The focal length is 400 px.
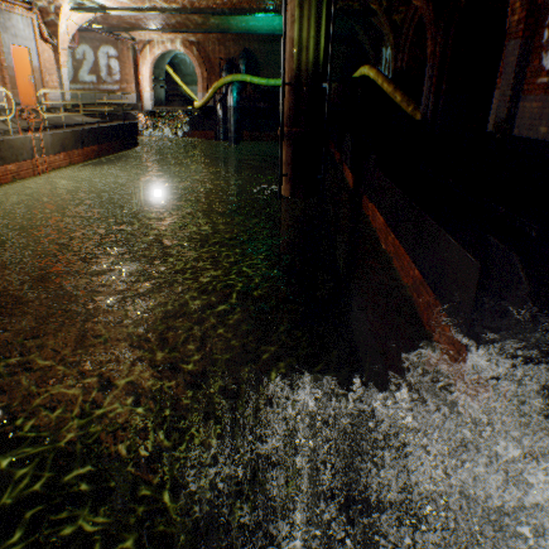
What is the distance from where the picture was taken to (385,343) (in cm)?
677

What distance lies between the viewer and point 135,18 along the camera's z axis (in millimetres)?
18661

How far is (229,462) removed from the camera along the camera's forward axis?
781cm

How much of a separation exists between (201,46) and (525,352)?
88.5ft

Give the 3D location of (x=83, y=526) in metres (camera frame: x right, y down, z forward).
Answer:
(-3.10, 4.08, 6.82)

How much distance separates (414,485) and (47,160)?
13617 millimetres

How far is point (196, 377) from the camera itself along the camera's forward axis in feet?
32.8

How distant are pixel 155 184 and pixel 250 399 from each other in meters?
20.1

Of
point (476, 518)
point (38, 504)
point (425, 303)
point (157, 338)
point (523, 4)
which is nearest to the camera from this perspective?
point (476, 518)

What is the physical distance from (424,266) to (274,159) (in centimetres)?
2134

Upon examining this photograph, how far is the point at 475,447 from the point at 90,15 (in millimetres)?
20634

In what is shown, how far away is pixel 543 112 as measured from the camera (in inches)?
245

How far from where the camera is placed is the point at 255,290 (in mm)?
14433

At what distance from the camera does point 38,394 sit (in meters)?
9.36

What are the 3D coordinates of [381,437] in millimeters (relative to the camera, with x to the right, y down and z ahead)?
(1770, 2667, 6839)

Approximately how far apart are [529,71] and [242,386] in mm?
8494

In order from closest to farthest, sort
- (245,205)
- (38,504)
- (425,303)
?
(425,303), (38,504), (245,205)

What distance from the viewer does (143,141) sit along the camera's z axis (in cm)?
2477

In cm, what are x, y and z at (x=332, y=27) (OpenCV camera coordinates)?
(129, -549, 863)

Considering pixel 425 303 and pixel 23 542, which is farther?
pixel 23 542

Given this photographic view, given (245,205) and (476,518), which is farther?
(245,205)

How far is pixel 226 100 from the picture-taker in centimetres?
2243

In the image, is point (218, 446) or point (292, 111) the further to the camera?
point (292, 111)
